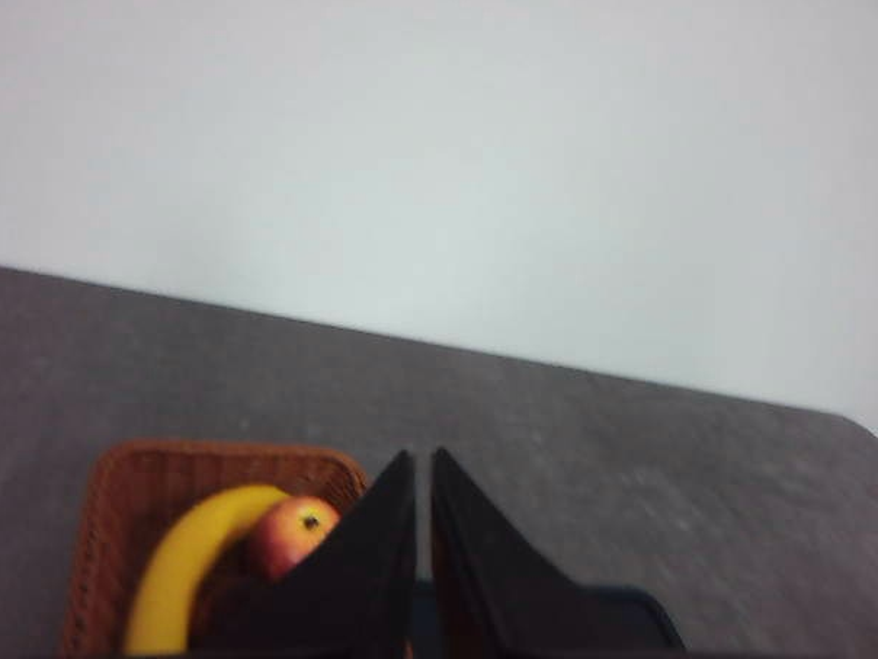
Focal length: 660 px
(1) To center the banana at (188, 563) on the gripper's axis, what sideways and vertical motion is required?
Solution: Left 0.153 m; down 0.231 m
(2) Tell me the distance between the camera and the banana at (188, 563).
Solution: 0.427 m
